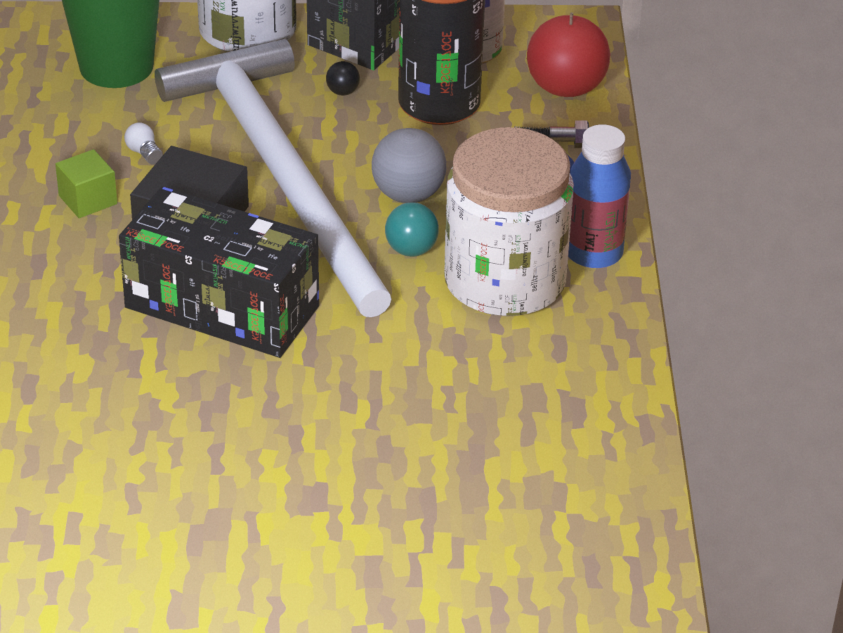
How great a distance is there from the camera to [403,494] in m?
1.531

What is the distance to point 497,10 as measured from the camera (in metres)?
1.872

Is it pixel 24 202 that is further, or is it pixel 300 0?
pixel 300 0

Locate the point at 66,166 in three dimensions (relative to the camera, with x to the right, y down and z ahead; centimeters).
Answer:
(-26.6, -11.2, 173.6)

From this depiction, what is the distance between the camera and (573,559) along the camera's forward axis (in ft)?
4.891

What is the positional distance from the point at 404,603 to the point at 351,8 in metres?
0.592

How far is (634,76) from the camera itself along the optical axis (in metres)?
3.447

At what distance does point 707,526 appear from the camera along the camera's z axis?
2.757m

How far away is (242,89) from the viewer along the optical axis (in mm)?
1826

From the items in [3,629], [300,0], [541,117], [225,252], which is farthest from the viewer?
[300,0]

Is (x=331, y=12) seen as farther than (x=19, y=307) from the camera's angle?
Yes

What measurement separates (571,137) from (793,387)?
120.7cm

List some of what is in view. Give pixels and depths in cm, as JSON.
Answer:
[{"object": "ball", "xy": [412, 229], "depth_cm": 168.8}, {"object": "block", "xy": [86, 183], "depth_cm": 172.5}]

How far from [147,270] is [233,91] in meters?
0.249

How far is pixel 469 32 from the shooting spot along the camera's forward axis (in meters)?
1.785

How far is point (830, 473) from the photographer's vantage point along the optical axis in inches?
111.31

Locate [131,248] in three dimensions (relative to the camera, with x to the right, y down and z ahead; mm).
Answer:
(-204, -47, 1624)

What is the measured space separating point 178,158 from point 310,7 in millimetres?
225
